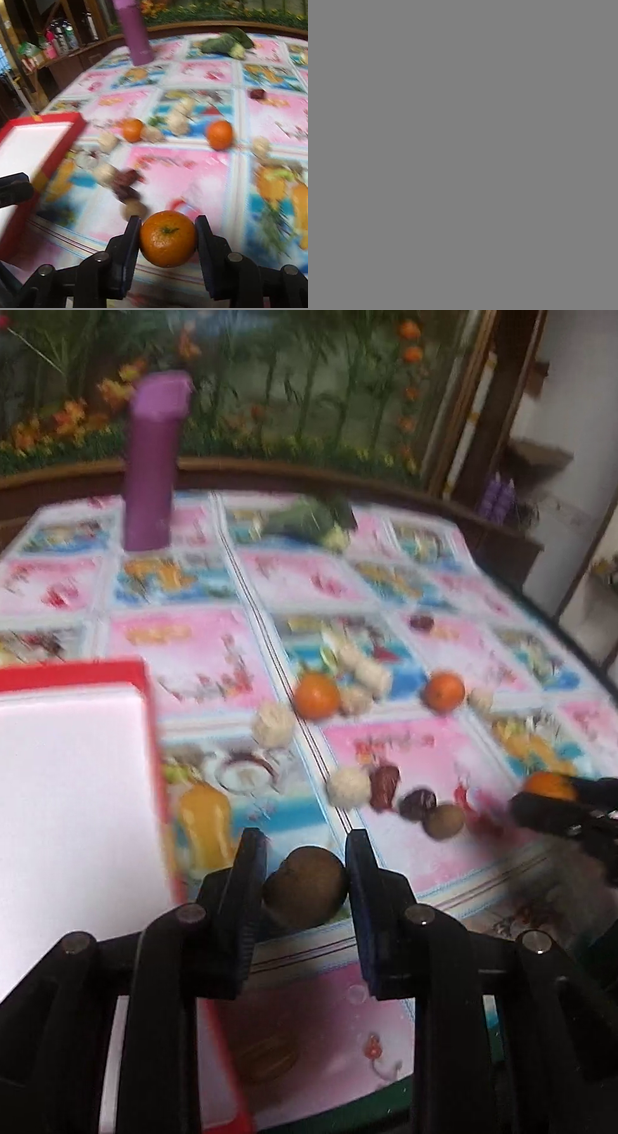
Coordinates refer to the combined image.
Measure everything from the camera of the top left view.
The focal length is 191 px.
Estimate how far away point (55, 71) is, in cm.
134.8
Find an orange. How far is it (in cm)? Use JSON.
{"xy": [167, 238], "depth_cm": 9.6}
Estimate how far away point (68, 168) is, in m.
0.24
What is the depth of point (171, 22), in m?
1.02
